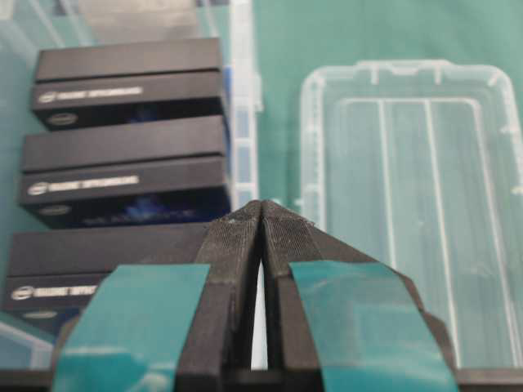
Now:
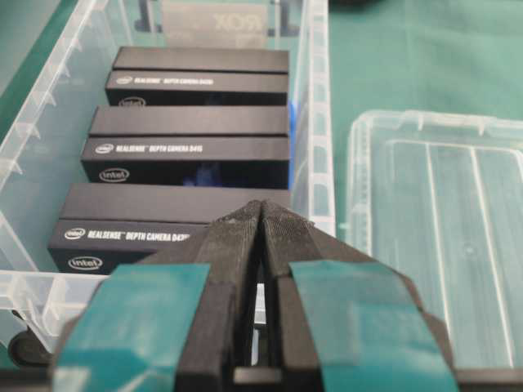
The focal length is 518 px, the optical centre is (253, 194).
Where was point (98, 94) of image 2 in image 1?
[25, 114]
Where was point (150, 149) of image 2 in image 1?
[84, 184]
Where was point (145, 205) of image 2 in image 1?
[85, 254]
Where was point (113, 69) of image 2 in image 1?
[35, 82]
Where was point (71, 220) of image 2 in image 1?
[19, 278]
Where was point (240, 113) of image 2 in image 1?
[173, 129]
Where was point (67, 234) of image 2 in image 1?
[14, 294]
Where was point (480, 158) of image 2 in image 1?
[434, 112]
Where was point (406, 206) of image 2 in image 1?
[359, 178]
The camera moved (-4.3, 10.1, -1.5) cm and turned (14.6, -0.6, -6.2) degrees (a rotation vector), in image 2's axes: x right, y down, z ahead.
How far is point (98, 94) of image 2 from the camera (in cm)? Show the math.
In image 1: (25, 114)
Lens distortion: small
With the camera's turn undone = (25, 114) rotated by (-14.6, 0.6, 6.2) degrees = (37, 223)
Disparity in y = 223 - 94 = 129 px
Pixels from centre = 223 - 194 = 29 px
Depth = (focal length * move down - pixels from centre * move ahead) / disparity = (518 * 10.1 - 29 * (-1.5)) / 129 = (5231.8 - (-43.5)) / 129 = 5275.3 / 129 = 40.9 cm
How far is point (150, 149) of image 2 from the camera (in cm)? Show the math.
In image 1: (84, 184)
Lens distortion: small
With the camera's turn undone = (84, 184) rotated by (-14.6, 0.6, 6.2) degrees = (81, 299)
Disparity in y = 299 - 149 = 150 px
Pixels from centre = 299 - 194 = 105 px
Depth = (focal length * move down - pixels from centre * move ahead) / disparity = (518 * 10.1 - 105 * (-1.5)) / 150 = (5231.8 - (-157.5)) / 150 = 5389.3 / 150 = 35.9 cm
